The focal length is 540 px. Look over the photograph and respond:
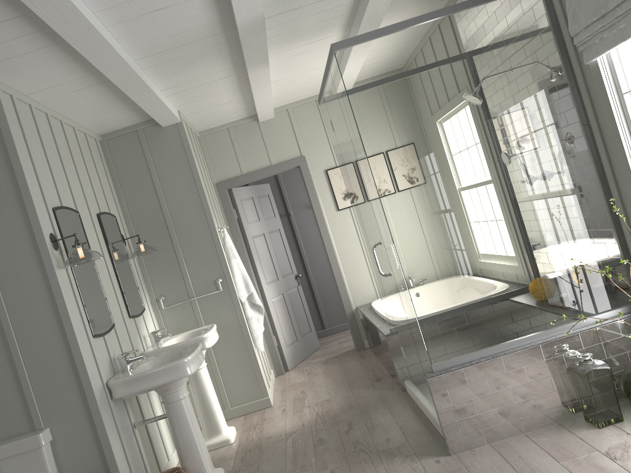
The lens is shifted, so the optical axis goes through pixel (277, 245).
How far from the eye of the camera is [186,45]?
11.4 feet

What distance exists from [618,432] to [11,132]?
3613 mm

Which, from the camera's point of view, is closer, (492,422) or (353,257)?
(492,422)

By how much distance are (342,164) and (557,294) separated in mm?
1688

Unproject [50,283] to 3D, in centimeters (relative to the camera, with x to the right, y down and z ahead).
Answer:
(-130, 22, 313)

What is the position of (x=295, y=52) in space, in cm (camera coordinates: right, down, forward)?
(14, -152, 429)

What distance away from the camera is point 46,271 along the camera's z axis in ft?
10.3

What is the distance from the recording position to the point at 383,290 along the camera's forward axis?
394 centimetres

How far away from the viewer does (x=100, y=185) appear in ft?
14.7

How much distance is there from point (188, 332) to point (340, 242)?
2069mm

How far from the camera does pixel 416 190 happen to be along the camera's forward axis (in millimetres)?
3015

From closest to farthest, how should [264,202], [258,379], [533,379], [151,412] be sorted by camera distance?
1. [533,379]
2. [151,412]
3. [258,379]
4. [264,202]

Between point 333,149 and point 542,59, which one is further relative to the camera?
point 333,149

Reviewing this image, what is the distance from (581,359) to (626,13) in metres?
1.67

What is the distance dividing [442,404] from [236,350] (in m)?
2.30

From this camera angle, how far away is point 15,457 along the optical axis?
305 centimetres

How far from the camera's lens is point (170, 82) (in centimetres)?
409

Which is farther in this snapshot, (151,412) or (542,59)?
(151,412)

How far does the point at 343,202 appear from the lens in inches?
231

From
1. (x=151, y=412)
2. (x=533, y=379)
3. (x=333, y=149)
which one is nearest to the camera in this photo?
(x=533, y=379)

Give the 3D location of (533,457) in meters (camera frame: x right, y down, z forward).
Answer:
(1.28, 1.06, 2.72)

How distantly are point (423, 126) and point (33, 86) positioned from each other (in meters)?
2.37

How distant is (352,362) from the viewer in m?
5.52
